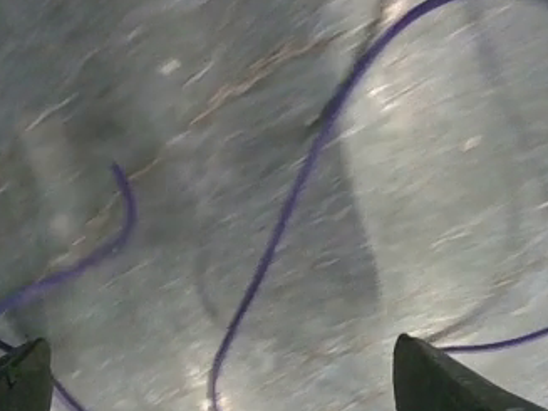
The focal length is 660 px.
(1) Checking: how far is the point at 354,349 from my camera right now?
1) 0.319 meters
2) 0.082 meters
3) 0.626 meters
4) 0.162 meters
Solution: 4) 0.162 meters
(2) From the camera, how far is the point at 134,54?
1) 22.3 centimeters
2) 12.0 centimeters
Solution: 2) 12.0 centimeters
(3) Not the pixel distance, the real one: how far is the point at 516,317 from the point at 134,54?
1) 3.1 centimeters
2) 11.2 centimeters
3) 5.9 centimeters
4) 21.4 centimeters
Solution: 2) 11.2 centimeters
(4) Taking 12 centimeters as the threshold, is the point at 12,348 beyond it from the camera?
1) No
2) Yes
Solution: 2) Yes
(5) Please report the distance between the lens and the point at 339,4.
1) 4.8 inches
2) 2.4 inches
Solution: 1) 4.8 inches
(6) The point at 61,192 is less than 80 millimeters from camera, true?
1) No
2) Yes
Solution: 1) No
